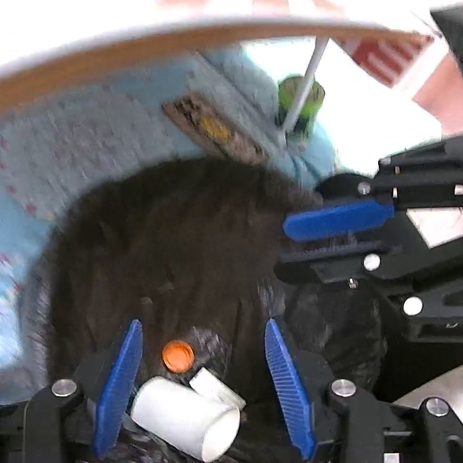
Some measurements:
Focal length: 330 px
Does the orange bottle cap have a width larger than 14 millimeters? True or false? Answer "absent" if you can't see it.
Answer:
True
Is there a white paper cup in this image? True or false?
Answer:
True
